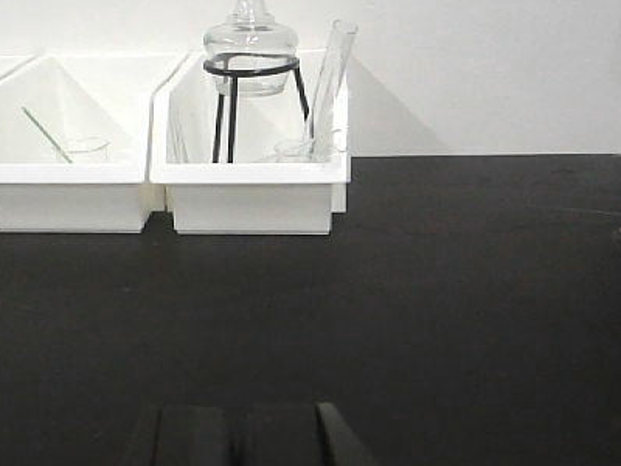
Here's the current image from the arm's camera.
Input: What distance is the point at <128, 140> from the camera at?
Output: ~78.3 centimetres
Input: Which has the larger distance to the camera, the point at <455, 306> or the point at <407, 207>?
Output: the point at <407, 207>
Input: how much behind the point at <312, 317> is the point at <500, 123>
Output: ~29.2 centimetres
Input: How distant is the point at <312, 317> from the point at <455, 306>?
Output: ~9.4 centimetres
